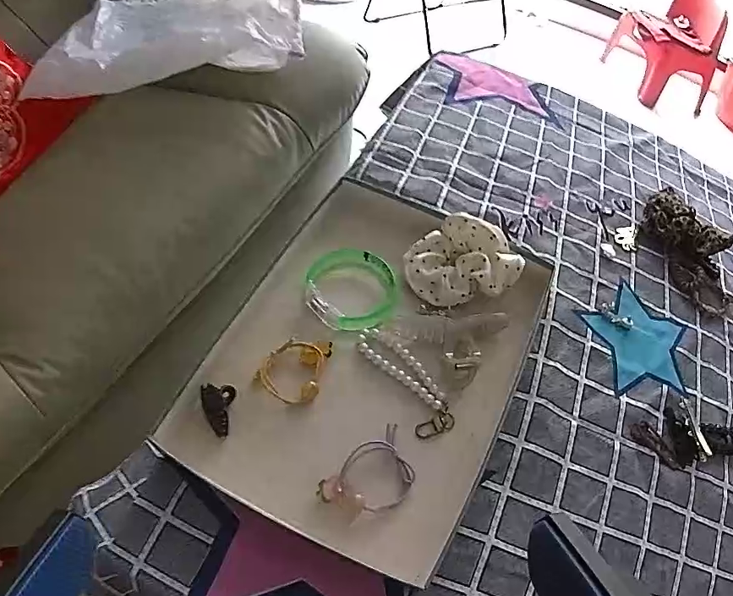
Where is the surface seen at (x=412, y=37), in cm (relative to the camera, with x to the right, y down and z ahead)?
(20.4, -103.1, 188.4)

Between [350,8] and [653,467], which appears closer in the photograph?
[653,467]

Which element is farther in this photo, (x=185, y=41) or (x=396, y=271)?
(x=185, y=41)

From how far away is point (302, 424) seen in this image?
1.219ft

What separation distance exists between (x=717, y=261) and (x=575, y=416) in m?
0.324

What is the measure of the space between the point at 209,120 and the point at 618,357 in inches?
24.19

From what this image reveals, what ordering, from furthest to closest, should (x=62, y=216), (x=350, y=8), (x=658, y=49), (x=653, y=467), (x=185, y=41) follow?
(x=350, y=8), (x=658, y=49), (x=185, y=41), (x=62, y=216), (x=653, y=467)

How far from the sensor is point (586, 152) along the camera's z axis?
611 millimetres

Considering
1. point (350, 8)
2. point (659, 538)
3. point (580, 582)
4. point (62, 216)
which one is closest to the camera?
point (580, 582)

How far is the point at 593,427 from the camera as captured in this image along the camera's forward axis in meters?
0.394

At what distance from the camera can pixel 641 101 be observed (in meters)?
1.857

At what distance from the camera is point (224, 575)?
30.4 centimetres

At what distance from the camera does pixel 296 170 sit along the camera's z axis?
762mm

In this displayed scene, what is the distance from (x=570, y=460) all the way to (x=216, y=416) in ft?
0.899

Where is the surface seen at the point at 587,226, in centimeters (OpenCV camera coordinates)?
(24.0, -8.2, 53.0)

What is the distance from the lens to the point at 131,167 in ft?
2.142

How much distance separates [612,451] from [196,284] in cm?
52.1

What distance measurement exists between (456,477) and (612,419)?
152 millimetres

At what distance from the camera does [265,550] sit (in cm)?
31.7

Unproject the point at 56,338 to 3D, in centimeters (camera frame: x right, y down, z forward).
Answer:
(-34.6, 3.7, 51.0)

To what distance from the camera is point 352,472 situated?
1.160 feet

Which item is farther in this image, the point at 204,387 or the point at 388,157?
the point at 388,157

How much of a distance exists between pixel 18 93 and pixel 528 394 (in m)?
0.834
